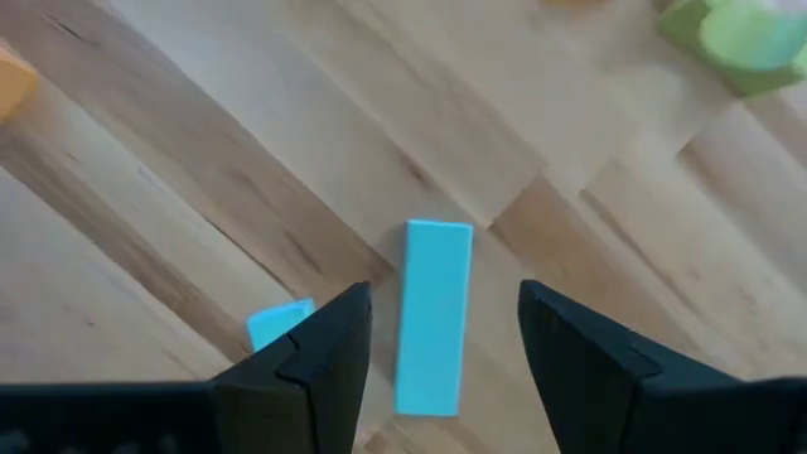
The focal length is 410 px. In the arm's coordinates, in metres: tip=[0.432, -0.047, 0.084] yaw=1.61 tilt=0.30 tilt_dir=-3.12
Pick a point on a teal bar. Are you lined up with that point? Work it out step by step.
Teal bar: at (431, 317)
Spot straight below the gripper: (433, 258)
Offset right in the picture ≈ -0.001 m
Offset up in the picture ≈ -0.028 m
Picture right, in the arm's axes = (cos(yaw), sin(yaw)) = (cos(1.61), sin(1.61)) = (-0.039, 0.999)
Picture up, in the arm's axes = (-sin(yaw), cos(yaw)) = (-0.999, -0.039)
Move = offset right × picture right + offset up × picture up = -0.001 × (-0.039, 0.999) + (-0.028) × (-0.999, -0.039) = (0.028, 0.000) m
Target = tip + move = (0.432, -0.047) + (0.028, 0.000) = (0.460, -0.047) m
Distance to move = √(0.028² + 0.000²) = 0.028 m
Lined up (within 0.02 m)? 0.028 ≥ 0.02, so no
